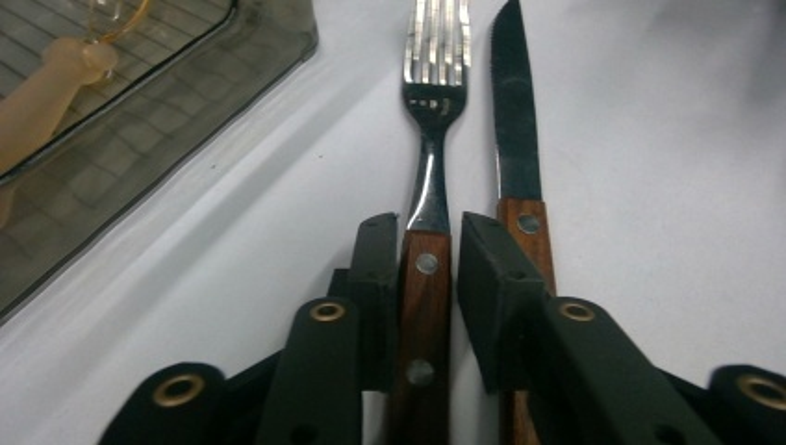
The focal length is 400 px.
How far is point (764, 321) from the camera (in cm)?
10.3
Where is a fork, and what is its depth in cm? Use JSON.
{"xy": [438, 38], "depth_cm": 15.5}
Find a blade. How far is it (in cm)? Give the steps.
Position in the image: (512, 76)
Opposite edges: (493, 102), (533, 99)
Span in pixels = √((533 - 493)² + (102 - 99)²) = 40 px
Actual span ≈ 1.4 cm
Depth = focal length × actual span / span in pixels = 400 × 1.4 / 40 = 14.0 cm
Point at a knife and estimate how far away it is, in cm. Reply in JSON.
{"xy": [521, 217], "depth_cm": 9.7}
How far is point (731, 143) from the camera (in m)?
0.13
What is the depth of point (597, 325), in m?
0.06
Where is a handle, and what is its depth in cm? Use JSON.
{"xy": [418, 394], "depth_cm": 7.9}
